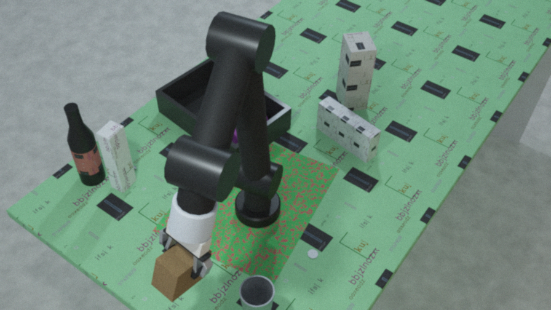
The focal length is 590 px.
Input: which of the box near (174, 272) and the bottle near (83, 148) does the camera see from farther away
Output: The bottle.
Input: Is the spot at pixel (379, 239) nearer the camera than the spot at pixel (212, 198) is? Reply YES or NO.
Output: NO.
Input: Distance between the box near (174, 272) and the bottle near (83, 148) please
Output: 0.48 m.
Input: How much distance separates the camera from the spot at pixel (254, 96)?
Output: 1.03 m.
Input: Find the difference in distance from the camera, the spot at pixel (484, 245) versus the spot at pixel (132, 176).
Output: 0.84 m.
